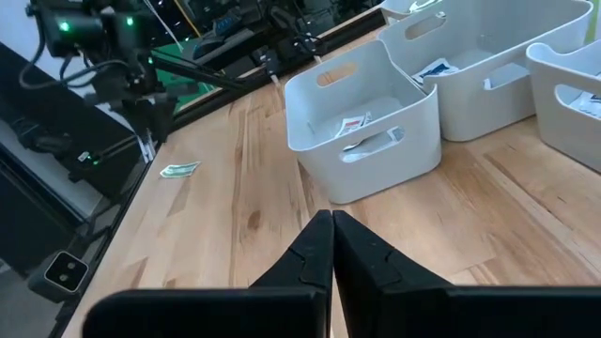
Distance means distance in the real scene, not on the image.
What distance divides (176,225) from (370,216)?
27.6 centimetres

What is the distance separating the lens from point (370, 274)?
0.062m

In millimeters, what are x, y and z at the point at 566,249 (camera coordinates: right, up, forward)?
(168, -52, 194)

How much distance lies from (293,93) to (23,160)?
2.901 metres

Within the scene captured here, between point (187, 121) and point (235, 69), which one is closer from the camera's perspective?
point (187, 121)

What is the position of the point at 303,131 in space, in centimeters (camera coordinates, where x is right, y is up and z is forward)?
(-0.3, 4.6, 37.3)

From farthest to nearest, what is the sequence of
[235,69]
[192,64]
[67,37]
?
[235,69]
[192,64]
[67,37]

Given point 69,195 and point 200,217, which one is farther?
point 69,195

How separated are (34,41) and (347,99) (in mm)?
3062

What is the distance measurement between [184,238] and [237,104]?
388 millimetres

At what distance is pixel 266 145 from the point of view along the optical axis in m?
0.482

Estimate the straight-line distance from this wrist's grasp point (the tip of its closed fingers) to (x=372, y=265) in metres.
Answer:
0.044

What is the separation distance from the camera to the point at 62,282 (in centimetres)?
36.9

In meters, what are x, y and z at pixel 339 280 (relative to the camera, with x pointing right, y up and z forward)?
(0.010, -0.033, 0.090)

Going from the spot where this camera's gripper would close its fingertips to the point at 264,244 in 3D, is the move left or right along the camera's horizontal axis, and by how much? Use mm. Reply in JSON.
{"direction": "left", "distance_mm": 54}

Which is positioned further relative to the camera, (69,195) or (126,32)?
(69,195)

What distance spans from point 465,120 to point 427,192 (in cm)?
7.8

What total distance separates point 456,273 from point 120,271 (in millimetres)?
394

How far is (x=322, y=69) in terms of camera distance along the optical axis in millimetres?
409

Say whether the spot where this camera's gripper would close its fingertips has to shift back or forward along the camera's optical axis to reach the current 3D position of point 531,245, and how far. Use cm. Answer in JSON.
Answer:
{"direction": "forward", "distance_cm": 9.6}

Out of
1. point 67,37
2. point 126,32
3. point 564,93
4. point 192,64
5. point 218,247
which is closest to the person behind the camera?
point 564,93

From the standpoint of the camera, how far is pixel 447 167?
0.948ft

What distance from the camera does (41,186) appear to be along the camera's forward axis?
236.5 centimetres

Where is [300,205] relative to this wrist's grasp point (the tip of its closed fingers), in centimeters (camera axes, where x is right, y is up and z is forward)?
(-1.7, -2.1, 23.1)

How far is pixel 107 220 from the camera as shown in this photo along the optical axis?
2.608m

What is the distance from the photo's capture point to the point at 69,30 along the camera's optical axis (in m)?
0.418

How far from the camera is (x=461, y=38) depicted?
0.414m
